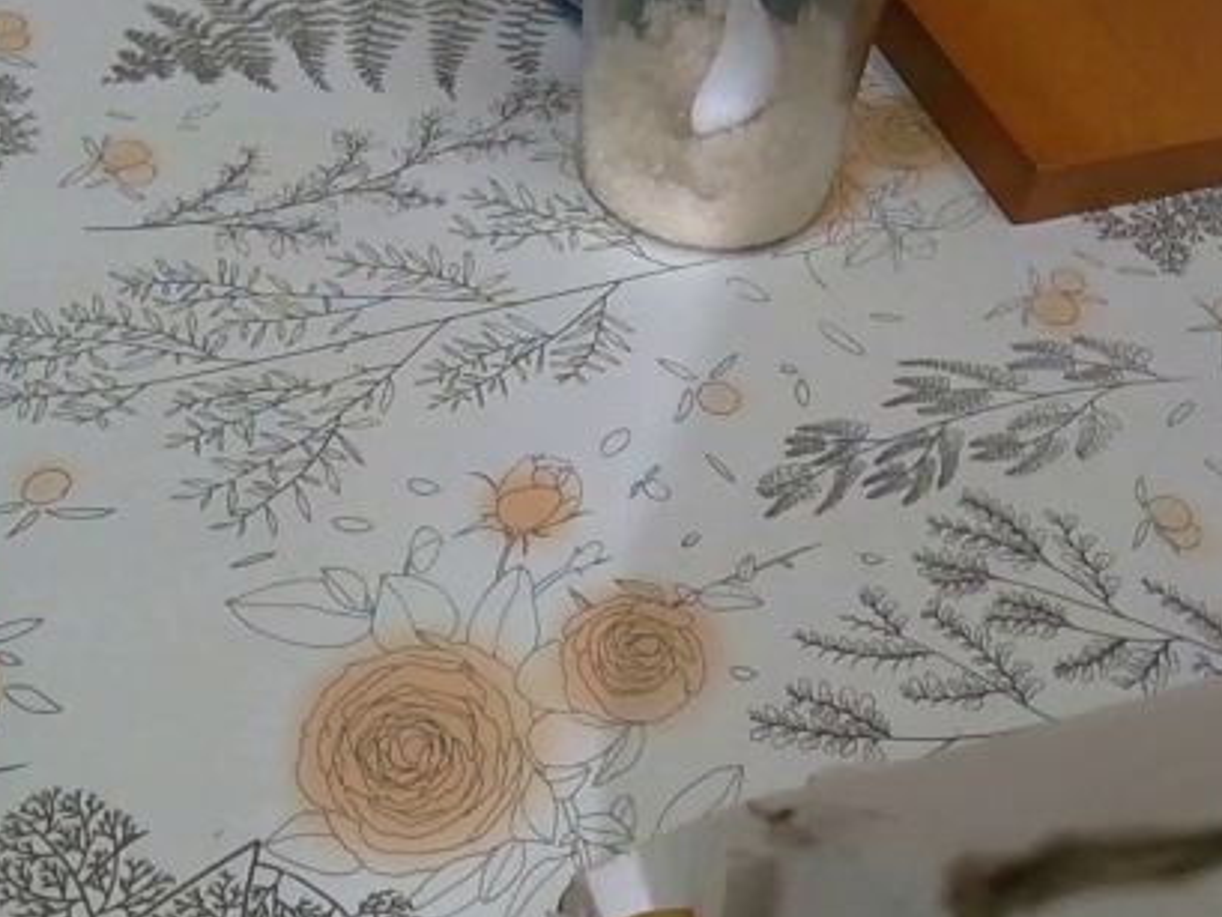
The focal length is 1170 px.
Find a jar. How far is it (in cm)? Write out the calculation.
Location: (748, 186)
Edges: (582, 34), (869, 41)
Size in the image = √((869 - 582)² + (41 - 34)²) = 287 px
Actual size ≈ 6.0 cm
Depth = focal length × actual size / size in the image = 1170 × 6.0 / 287 = 24.5 cm
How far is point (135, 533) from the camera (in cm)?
21.4
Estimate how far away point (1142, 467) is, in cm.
25.4
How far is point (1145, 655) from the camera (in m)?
0.227
